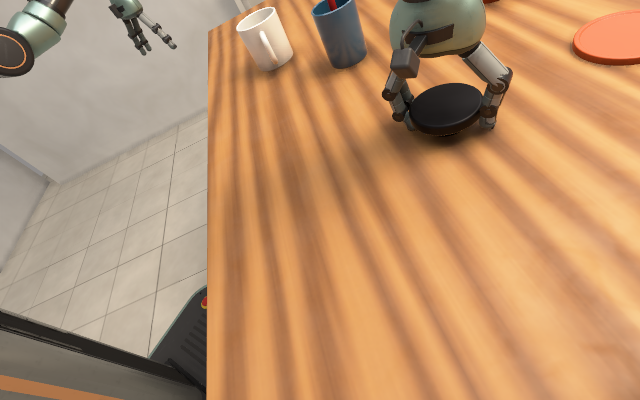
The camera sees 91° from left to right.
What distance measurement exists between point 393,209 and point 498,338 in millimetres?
155

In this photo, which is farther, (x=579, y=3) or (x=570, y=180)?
(x=579, y=3)

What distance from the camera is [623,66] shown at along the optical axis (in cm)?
35.8

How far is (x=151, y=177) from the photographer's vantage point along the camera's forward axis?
231.0cm

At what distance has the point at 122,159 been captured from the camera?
2686 millimetres

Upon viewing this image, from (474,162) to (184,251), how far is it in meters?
1.633

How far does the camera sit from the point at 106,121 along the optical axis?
2536mm

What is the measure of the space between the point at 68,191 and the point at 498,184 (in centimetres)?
330.3

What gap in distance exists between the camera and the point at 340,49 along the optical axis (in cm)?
55.1

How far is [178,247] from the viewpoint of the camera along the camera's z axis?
172.2 centimetres

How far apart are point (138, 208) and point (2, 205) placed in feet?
4.289

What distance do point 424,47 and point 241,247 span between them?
303 millimetres

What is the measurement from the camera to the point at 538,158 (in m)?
0.326

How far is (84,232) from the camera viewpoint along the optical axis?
2177 mm

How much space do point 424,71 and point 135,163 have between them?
263.4 centimetres

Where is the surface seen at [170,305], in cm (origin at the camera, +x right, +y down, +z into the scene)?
(-70.0, 49.4, 148.7)

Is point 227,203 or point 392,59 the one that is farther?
point 227,203

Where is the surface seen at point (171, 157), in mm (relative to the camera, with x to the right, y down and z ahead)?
(-1116, -319, 2388)

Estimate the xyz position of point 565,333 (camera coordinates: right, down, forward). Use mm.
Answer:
(178, 97, 230)

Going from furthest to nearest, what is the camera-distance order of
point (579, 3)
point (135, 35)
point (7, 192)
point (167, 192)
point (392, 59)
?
point (7, 192), point (167, 192), point (135, 35), point (579, 3), point (392, 59)

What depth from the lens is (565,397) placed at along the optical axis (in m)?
0.210

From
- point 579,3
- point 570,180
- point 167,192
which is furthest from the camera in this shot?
point 167,192

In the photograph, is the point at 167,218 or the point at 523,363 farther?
the point at 167,218
